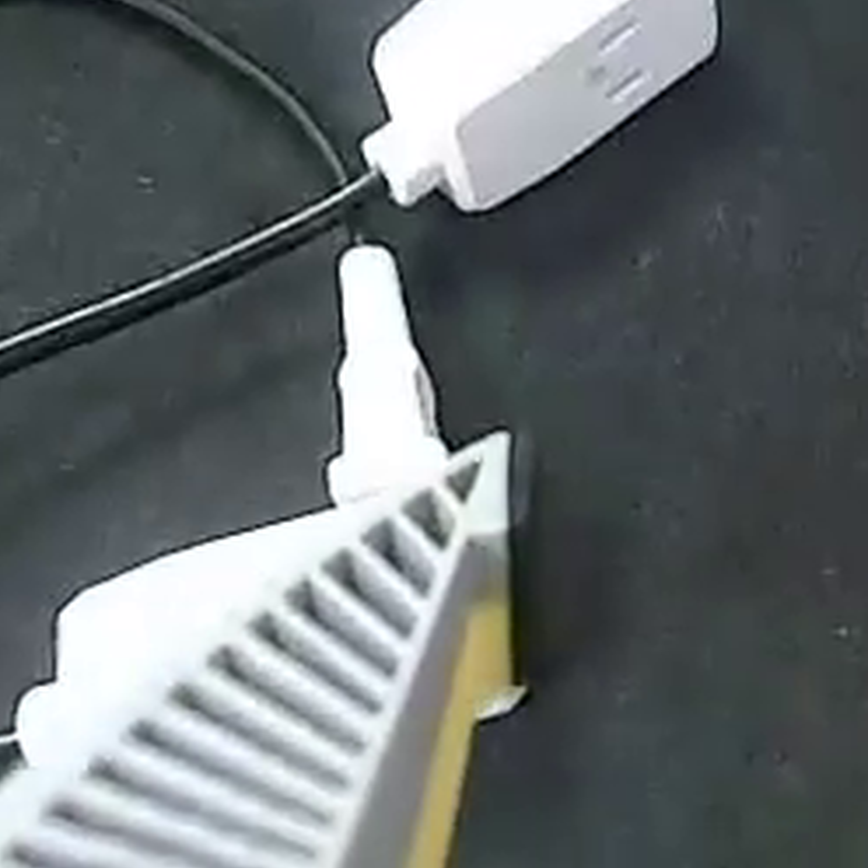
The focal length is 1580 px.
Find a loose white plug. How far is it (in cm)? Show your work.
Position in the image: (379, 376)
Edge pixels: (336, 371), (430, 377)
Size in pixels = √((430 − 336)² + (377 − 371)²) = 94 px
True size ≈ 1.3 cm
Depth = focal length × true size / size in pixels = 1580 × 1.3 / 94 = 21.9 cm
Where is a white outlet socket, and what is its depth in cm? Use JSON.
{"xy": [561, 36], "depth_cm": 22.4}
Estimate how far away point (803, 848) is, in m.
0.193
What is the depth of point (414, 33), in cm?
22.6
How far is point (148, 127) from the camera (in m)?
0.258
